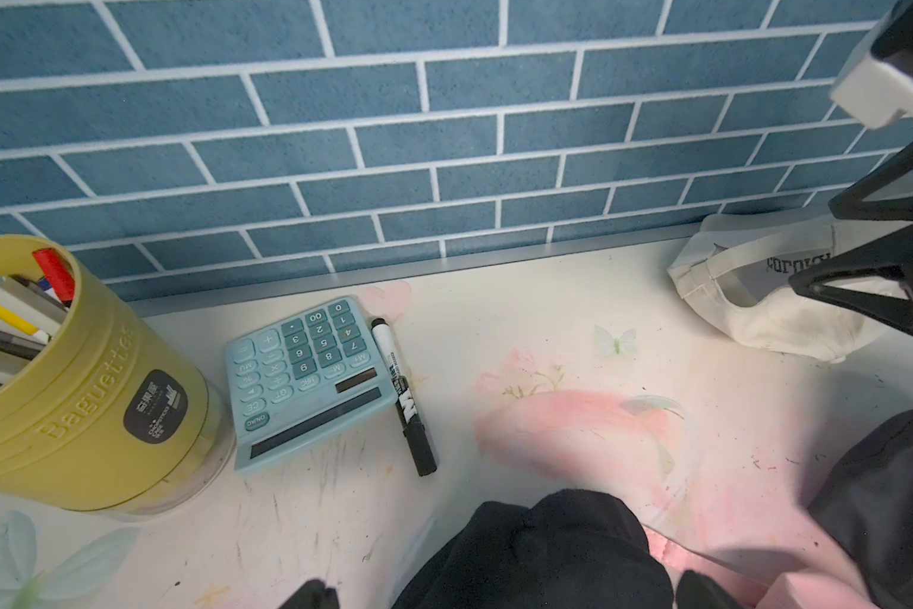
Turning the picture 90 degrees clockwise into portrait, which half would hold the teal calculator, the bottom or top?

top

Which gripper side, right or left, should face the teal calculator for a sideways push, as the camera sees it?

left

